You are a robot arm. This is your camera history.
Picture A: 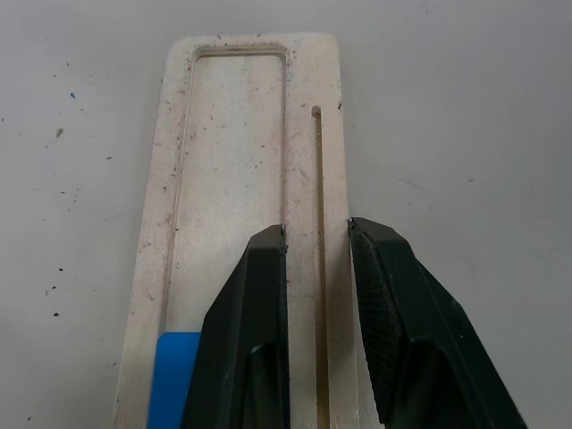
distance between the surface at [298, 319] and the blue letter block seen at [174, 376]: 0.036 meters.
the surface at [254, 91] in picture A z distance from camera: 0.122 meters.
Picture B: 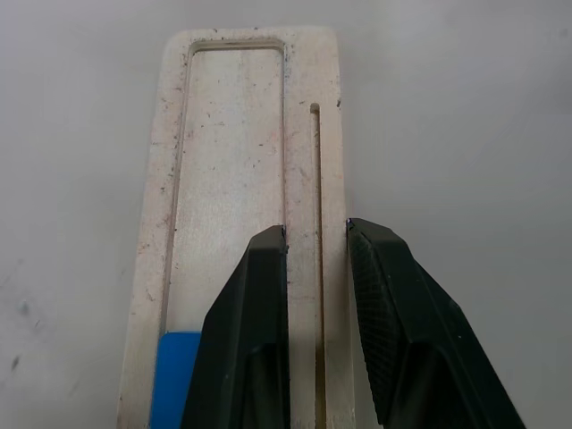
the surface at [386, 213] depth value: 0.101 meters.
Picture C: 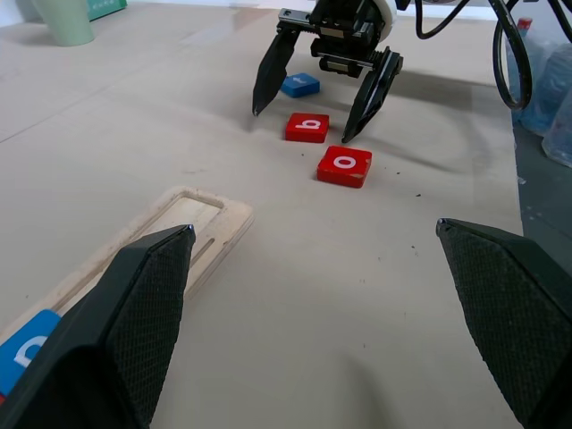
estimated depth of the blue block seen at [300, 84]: 0.325 meters.
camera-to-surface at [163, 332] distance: 0.077 meters.
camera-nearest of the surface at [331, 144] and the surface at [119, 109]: The surface at [331, 144].
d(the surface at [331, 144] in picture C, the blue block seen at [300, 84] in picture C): 0.093 meters.
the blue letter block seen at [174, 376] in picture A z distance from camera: 0.091 meters.
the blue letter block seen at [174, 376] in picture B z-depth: 0.091 meters.
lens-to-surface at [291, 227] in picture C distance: 0.200 meters.
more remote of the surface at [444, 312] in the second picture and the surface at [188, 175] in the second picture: The surface at [188, 175] in the second picture.
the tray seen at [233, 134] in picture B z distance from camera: 0.116 meters.
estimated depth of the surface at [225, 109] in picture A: 0.120 meters.
